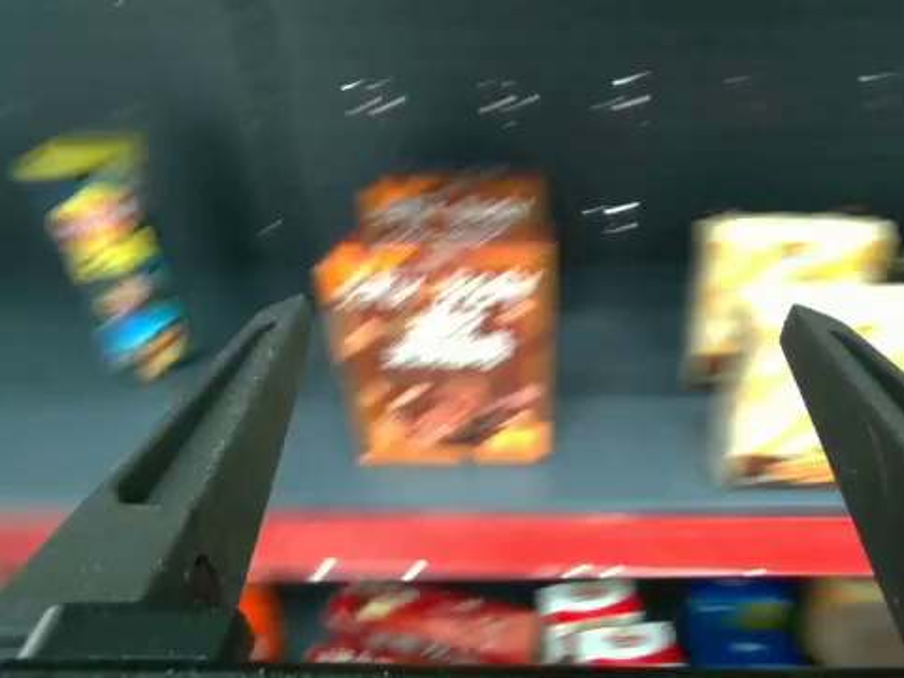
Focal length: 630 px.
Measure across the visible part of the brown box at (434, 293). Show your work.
True size: about 22.4 cm
Opposite edges: (434, 176), (434, 462)
Apparent size = 462 - 176 = 286 px
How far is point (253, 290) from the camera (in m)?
0.636
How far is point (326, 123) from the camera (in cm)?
56.9
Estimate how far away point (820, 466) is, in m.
0.404
